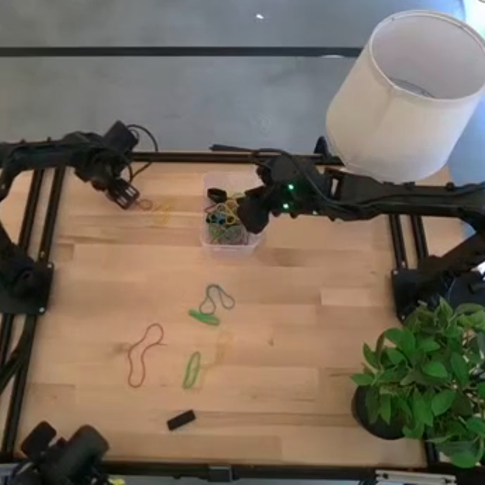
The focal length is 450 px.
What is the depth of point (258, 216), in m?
0.849
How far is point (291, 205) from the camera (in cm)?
83.9
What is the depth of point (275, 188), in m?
0.847
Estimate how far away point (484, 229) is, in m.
0.681
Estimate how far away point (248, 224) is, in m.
0.846
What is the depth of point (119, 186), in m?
1.063
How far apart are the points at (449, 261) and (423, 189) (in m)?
0.217
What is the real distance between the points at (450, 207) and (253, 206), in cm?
32.7
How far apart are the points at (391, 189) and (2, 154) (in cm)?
63.9
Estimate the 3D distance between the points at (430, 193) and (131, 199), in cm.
63.7
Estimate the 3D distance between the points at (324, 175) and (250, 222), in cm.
15.9
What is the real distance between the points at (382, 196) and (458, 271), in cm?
25.2
